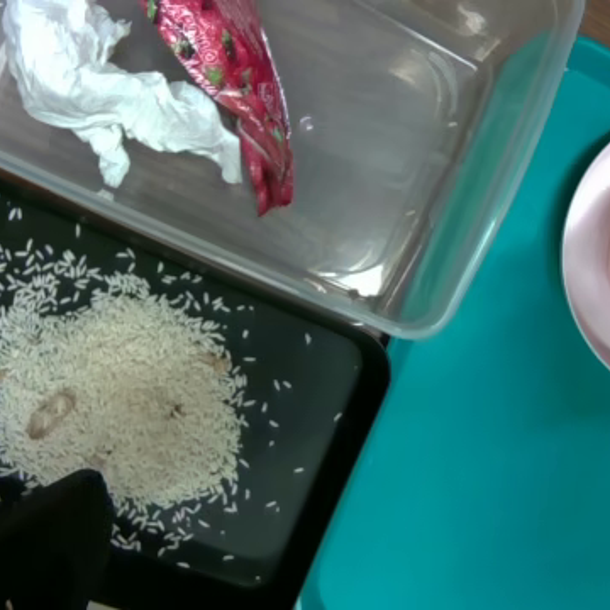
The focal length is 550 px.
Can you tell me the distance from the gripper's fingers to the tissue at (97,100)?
~26.1 centimetres

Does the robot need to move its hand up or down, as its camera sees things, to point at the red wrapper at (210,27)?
up

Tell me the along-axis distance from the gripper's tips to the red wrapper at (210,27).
~24.5 centimetres

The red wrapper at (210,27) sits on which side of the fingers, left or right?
left

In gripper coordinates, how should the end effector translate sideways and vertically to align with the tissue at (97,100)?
left 13.9 centimetres; up 4.5 centimetres

